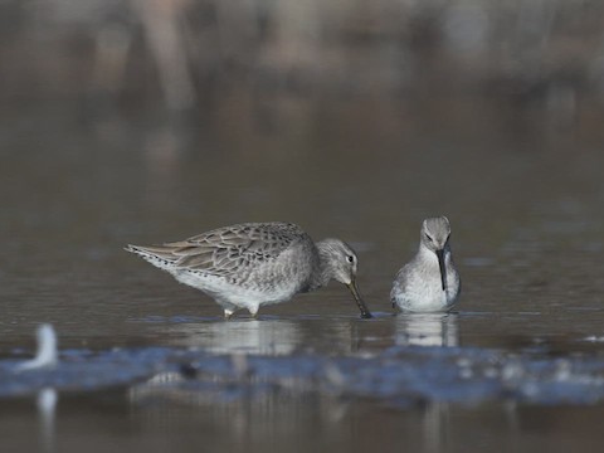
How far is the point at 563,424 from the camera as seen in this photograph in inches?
383

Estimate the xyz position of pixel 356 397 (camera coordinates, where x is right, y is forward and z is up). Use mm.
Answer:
(295, 10344, -920)

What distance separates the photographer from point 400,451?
9.24 m

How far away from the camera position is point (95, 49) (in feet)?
109

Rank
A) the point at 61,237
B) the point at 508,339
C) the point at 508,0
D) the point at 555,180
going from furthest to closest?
the point at 508,0 > the point at 555,180 > the point at 61,237 > the point at 508,339

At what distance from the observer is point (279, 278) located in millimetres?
13937

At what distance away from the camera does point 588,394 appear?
1030 centimetres

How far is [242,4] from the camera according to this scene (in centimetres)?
3275

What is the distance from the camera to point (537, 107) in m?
28.2

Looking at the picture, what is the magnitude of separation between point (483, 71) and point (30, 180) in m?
10.7

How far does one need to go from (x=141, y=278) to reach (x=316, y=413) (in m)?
5.93

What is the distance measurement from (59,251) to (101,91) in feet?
41.8

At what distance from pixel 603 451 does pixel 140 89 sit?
2198 centimetres

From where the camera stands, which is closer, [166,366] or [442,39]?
[166,366]

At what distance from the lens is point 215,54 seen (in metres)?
32.1

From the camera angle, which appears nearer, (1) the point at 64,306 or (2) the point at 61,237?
(1) the point at 64,306

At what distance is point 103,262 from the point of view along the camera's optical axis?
16404 mm

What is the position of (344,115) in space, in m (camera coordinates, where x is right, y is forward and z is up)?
(0.61, 27.56, 1.60)

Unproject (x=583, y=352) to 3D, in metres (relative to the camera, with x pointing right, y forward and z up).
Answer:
(1.70, 11.56, -0.76)

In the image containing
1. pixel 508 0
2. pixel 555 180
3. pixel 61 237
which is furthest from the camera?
pixel 508 0

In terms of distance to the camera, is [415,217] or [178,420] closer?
[178,420]

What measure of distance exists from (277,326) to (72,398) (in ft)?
9.92

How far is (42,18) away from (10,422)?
27.0 m
